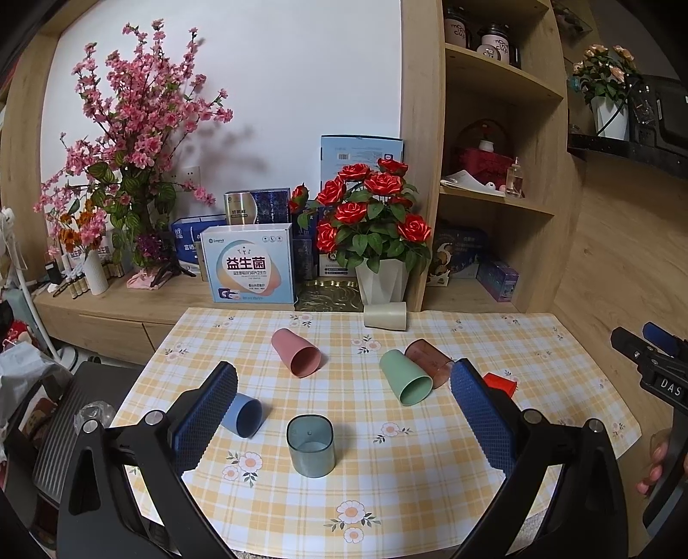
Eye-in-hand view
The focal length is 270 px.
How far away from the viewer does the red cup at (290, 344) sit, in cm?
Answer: about 50 cm
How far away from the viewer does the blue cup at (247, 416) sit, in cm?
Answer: about 38 cm
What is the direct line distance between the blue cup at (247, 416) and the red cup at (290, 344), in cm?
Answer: about 16 cm
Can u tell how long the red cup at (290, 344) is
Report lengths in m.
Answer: about 0.12 m
